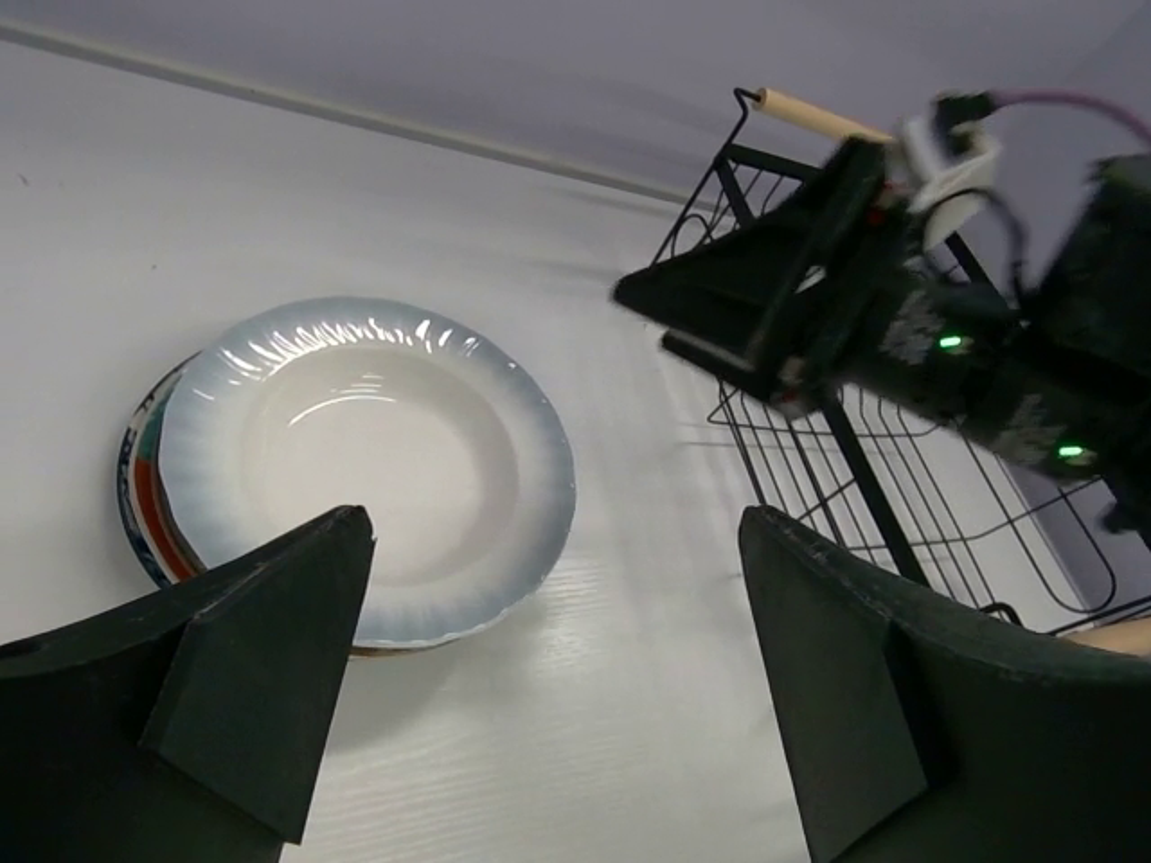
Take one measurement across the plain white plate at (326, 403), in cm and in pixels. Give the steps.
Real size ≈ 20.3 cm
Edge pixels: (188, 367), (553, 562)
Size in pixels = √((553 − 188)² + (562 − 367)²) = 414 px
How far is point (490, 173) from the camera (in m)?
0.65
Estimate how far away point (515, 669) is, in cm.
40.6
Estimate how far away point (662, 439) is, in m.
0.57
